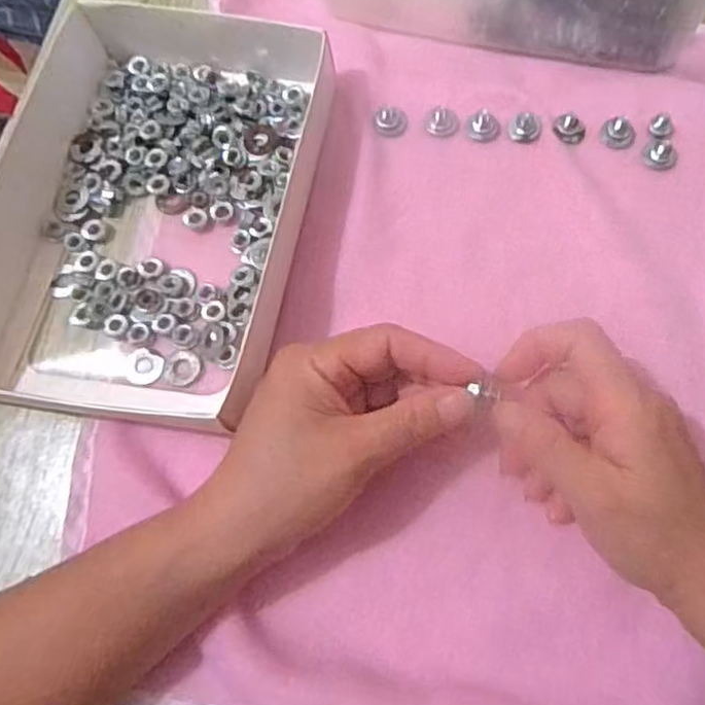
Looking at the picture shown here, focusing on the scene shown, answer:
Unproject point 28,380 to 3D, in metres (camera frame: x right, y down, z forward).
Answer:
(-0.149, 0.012, 0.335)

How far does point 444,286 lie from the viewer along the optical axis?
314 millimetres

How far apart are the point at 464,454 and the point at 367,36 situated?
0.244 m

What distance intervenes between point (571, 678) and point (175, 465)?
19.7cm

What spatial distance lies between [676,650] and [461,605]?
9.1 cm

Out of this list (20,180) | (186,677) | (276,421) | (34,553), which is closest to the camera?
(276,421)

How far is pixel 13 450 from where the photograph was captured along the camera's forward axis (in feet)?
1.078

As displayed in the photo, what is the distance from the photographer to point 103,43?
0.373 m

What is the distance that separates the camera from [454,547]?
0.917 ft

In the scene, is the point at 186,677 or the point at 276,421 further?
the point at 186,677

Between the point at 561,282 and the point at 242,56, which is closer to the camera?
the point at 561,282

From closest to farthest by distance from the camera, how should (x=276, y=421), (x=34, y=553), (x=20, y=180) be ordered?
(x=276, y=421) < (x=34, y=553) < (x=20, y=180)

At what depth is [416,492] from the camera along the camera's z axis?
289 millimetres

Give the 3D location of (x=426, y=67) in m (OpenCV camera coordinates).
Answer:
(0.045, -0.163, 0.349)

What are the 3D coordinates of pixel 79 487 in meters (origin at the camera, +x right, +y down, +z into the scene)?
(-0.117, 0.059, 0.314)

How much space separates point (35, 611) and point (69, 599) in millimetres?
13

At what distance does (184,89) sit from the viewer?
0.363m

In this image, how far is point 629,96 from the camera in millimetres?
324

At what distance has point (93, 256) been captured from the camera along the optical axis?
13.69 inches

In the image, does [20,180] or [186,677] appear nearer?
[186,677]

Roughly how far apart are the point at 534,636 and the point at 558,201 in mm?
208

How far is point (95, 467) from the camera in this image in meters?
0.315

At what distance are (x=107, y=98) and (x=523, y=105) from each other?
230mm
